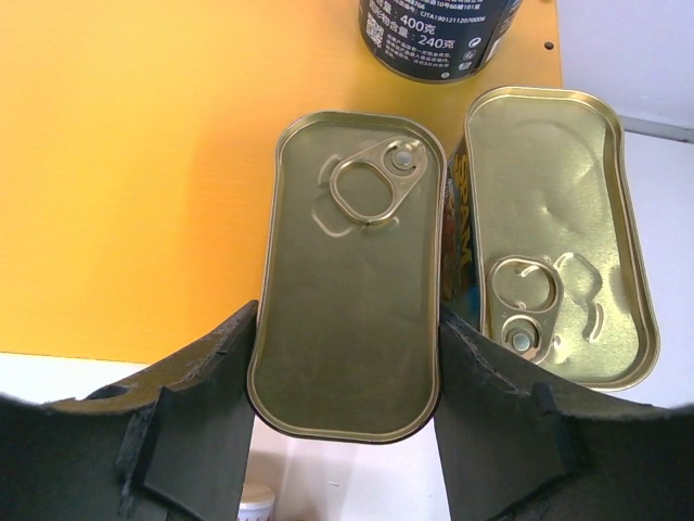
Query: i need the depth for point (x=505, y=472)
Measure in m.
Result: 0.071
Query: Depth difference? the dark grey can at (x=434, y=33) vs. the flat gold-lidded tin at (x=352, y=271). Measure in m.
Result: 0.055
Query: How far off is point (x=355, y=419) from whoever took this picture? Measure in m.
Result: 0.108
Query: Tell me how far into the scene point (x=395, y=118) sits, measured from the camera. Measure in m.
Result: 0.128
